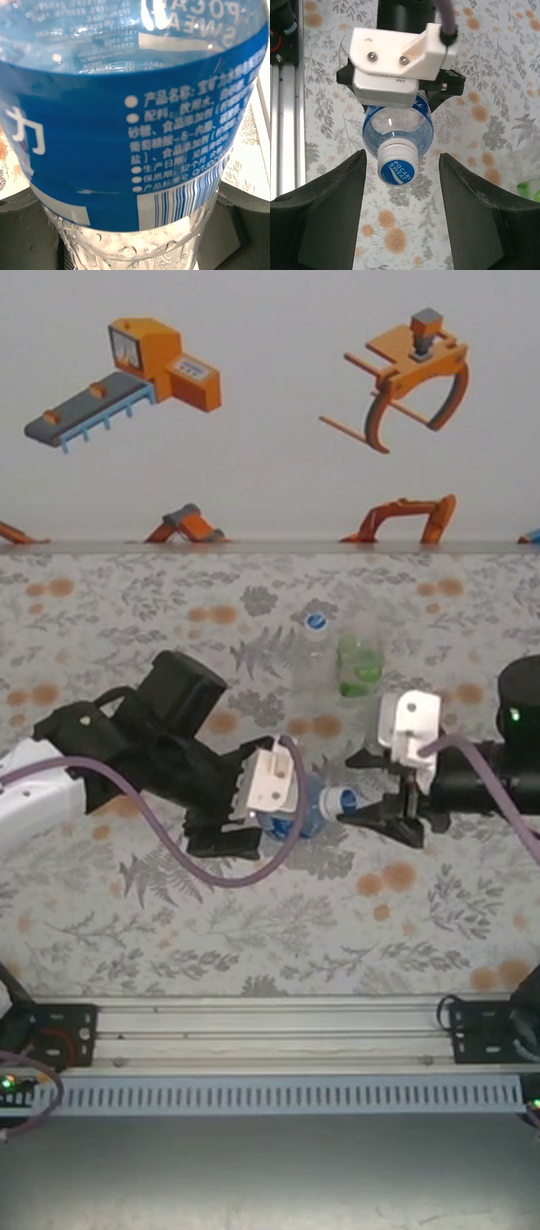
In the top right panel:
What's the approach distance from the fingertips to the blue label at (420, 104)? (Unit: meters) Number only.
0.066
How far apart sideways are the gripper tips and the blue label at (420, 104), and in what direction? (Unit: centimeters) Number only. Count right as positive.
1.5
